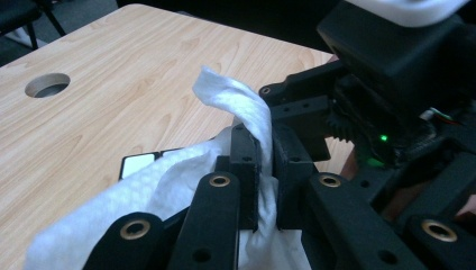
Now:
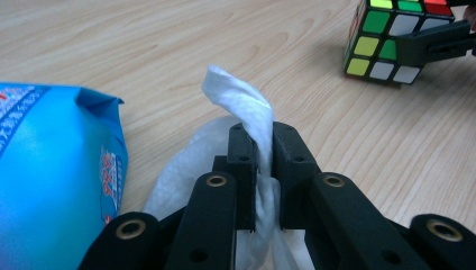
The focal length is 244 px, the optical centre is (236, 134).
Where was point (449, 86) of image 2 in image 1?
hidden
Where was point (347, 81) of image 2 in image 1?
hidden
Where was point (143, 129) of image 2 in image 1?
out of view
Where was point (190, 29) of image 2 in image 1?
[29, 178]
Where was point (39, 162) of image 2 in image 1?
out of view
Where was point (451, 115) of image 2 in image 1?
hidden
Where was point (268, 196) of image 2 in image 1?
moved
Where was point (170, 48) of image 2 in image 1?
[0, 219]
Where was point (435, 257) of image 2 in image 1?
on the gripper
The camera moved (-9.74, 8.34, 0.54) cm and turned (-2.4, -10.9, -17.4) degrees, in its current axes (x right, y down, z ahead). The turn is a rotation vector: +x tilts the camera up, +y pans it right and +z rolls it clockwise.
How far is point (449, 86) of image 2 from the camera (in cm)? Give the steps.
In image 1: hidden, so can't triangulate
Depth by eye: about 22.1 cm
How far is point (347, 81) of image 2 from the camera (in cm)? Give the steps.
In image 1: hidden, so can't triangulate
Depth by eye: about 21.3 cm
